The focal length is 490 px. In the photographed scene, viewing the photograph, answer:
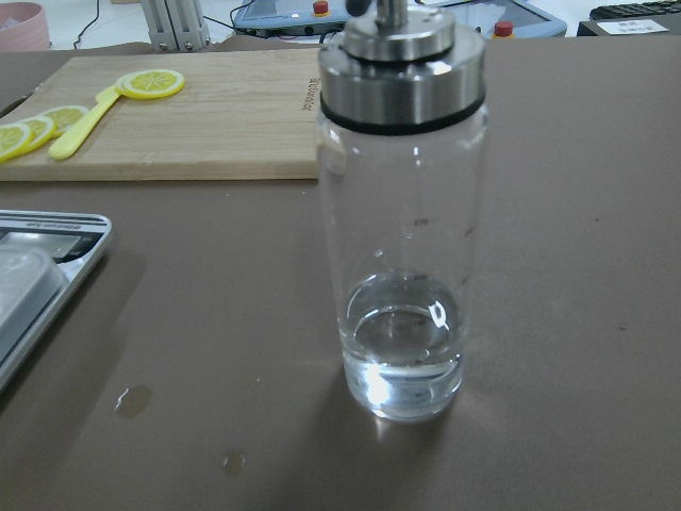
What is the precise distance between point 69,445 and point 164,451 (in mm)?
49

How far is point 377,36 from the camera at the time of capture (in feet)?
0.44

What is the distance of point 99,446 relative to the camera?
0.24 m

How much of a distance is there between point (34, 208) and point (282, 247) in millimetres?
212

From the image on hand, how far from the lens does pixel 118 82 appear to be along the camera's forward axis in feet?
1.63

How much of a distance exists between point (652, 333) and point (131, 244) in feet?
1.09

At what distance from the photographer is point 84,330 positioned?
11.54 inches

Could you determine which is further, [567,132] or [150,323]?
[567,132]

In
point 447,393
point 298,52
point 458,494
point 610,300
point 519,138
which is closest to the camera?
point 458,494

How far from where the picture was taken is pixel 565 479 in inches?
8.36

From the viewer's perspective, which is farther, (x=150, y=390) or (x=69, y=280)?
(x=69, y=280)

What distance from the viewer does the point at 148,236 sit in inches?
13.97

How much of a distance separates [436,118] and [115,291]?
25.2 centimetres

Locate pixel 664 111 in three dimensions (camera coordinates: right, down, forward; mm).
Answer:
(287, -127, 435)

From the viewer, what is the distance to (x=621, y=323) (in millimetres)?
271

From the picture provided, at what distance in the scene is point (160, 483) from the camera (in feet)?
0.73

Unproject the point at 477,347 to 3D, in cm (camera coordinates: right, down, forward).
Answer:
(7.3, 5.1, 26.6)

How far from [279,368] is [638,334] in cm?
19.4

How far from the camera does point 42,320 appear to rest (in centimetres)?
27.7

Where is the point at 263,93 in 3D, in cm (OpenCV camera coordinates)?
(-7.7, -15.7, 48.0)

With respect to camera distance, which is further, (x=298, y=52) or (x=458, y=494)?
(x=298, y=52)

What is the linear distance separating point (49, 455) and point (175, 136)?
0.28 m

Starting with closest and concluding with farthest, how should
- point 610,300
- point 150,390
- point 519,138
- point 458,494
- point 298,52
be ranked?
point 458,494 → point 150,390 → point 610,300 → point 519,138 → point 298,52
